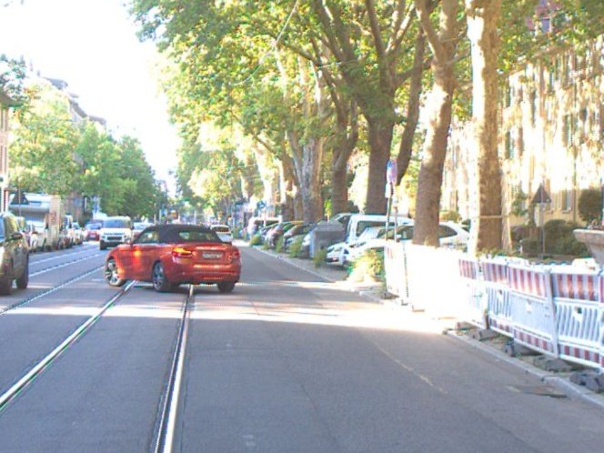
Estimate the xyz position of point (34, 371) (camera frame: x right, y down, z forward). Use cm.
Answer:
(-274, 141, 1496)

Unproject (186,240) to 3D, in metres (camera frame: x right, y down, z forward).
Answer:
(-2.48, 0.29, 31.67)

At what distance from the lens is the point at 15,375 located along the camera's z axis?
14.3 metres

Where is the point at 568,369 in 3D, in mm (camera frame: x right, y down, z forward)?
(2930, 1509, 16360)

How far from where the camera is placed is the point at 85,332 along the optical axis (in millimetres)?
20223

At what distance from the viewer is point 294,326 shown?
860 inches

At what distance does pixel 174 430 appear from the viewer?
1077 cm

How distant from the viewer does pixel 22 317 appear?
2260cm

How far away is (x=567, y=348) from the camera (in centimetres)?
1630

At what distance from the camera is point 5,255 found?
2979cm

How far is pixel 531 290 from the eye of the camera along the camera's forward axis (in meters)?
17.6

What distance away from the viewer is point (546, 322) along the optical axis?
1701 centimetres
